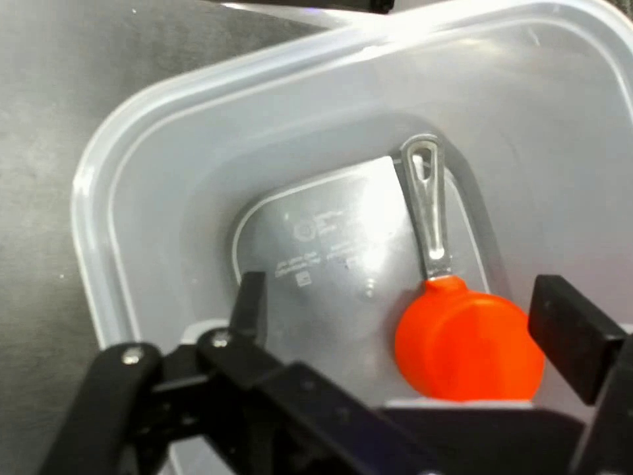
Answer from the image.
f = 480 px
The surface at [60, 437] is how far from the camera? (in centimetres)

Depth: 8.2 centimetres.

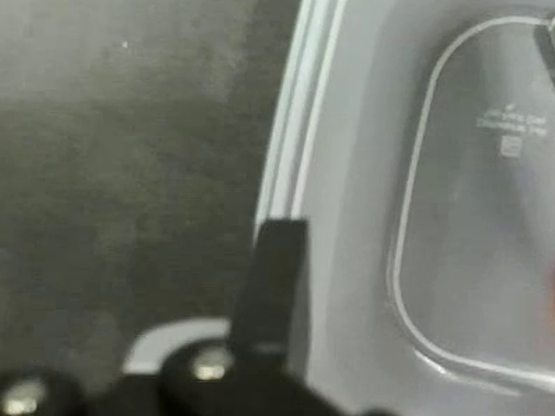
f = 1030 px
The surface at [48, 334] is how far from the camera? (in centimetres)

Depth: 34.3 centimetres.

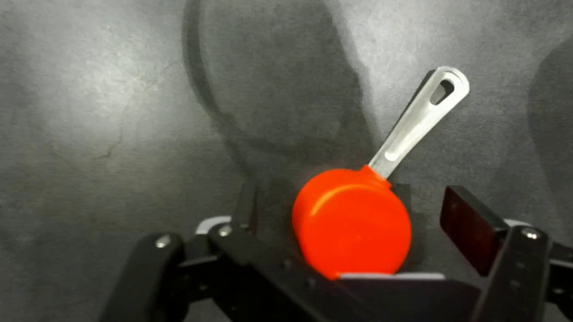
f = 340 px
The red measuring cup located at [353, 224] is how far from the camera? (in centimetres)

Depth: 14.9 centimetres.

